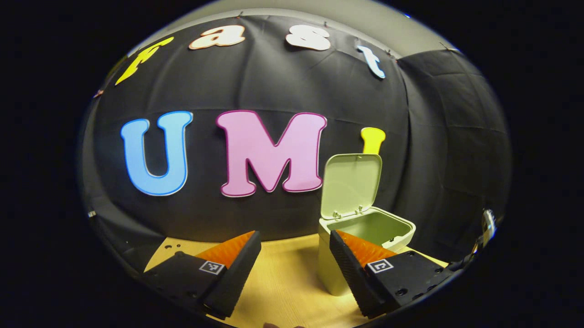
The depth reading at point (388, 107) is 23 inches.
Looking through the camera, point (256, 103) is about 16 inches away.
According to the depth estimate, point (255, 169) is 18 inches from the camera.
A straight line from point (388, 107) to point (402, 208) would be 27 inches long.
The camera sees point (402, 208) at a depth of 27 inches.
